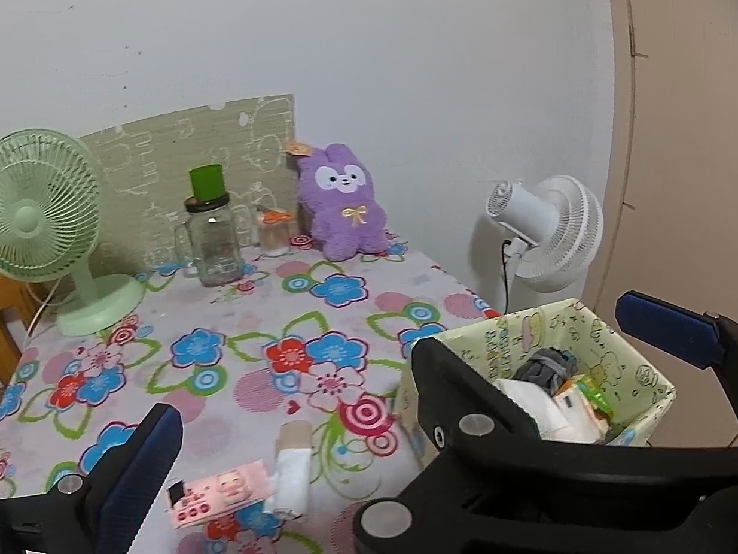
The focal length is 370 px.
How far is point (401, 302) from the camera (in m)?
0.50
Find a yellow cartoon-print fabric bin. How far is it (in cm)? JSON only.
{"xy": [495, 347], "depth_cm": 29.6}
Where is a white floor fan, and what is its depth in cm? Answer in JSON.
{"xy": [555, 220], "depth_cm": 68.6}
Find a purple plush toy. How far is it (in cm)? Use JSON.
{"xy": [335, 188], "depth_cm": 60.4}
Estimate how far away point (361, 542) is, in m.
0.05
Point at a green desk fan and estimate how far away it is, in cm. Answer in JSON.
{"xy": [33, 199], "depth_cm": 33.4}
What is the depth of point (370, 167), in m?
0.71
